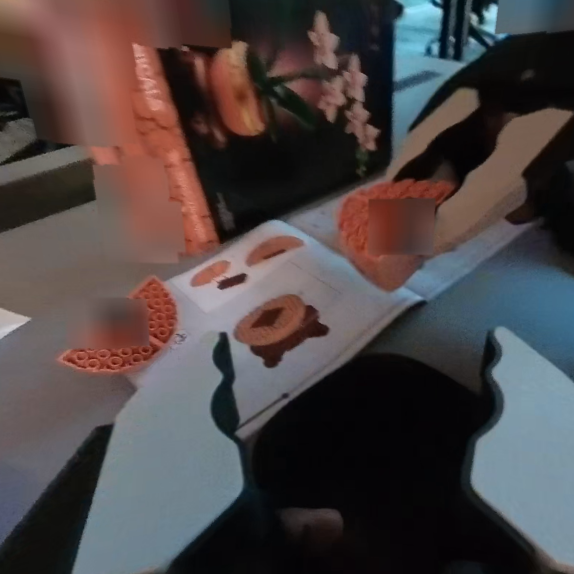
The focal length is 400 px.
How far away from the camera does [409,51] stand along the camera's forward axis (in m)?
3.927

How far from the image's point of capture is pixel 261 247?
14.65 inches

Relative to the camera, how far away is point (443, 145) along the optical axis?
0.744ft

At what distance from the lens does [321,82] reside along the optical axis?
0.394m

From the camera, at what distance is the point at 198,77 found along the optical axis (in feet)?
1.104

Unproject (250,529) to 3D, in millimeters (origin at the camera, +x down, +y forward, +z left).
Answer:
(44, 69, 6)

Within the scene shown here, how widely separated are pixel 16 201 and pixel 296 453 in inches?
18.62

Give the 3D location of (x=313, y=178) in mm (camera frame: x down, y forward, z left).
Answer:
(-106, 435, -33)

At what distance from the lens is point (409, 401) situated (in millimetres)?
211

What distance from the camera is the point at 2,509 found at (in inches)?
8.57

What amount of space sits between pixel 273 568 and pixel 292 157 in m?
0.345

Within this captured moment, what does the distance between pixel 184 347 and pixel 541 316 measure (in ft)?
0.840

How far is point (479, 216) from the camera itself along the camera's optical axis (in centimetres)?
18.4

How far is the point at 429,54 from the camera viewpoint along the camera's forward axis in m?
3.787

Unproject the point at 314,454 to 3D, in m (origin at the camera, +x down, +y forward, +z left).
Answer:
(0.087, 0.195, -0.015)
